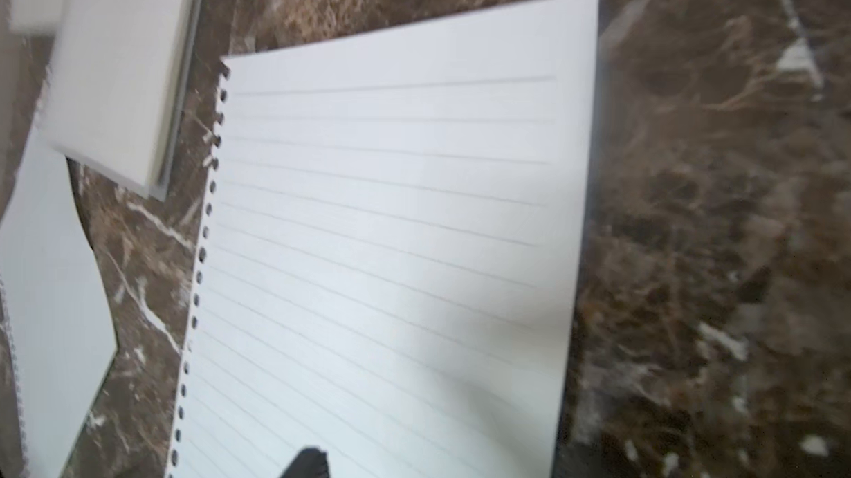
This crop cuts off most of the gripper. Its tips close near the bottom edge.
Distance from the claw tips to the small notebook at (392, 215) is estimated at seven centimetres.
